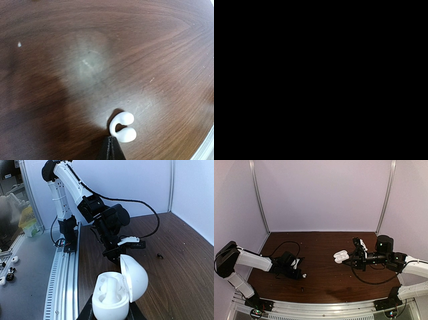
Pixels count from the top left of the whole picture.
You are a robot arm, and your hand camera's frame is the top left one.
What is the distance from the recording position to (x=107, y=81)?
0.096 metres

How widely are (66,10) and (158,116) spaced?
144 mm

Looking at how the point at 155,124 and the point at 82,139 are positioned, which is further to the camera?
the point at 155,124

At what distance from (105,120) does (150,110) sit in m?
0.051

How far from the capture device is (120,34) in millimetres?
101

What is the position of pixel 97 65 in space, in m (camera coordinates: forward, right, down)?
(0.092, -0.010, -0.015)

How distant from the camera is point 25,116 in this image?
0.069m

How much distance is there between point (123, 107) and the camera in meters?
0.101

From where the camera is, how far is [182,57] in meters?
0.139

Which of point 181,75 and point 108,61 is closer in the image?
point 108,61

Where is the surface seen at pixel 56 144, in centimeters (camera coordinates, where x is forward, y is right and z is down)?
(7.8, -4.5, 5.1)

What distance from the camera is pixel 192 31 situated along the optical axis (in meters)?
0.159

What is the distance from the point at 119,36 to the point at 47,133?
10.7cm

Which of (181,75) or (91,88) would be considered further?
(181,75)

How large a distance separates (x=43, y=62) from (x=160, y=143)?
0.157 metres

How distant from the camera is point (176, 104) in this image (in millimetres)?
132

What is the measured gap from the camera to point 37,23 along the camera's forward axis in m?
0.073

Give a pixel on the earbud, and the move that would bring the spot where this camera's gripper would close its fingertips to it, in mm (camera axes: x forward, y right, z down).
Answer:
[126, 135], offset (3, 15, -5)
